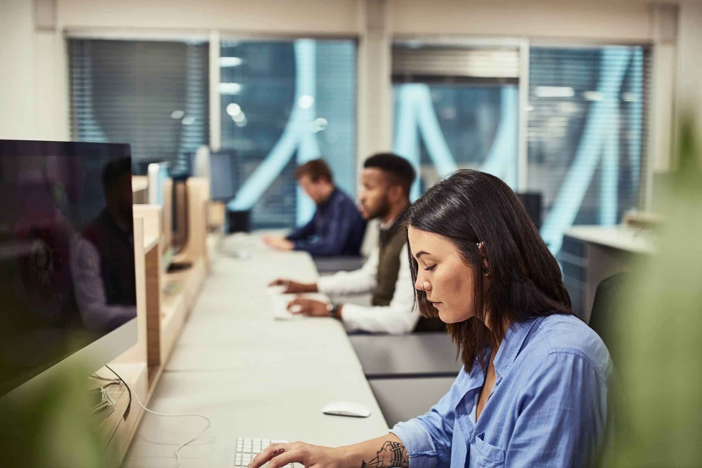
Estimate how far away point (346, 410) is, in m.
1.367
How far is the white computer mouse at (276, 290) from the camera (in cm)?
280.7
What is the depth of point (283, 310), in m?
2.330
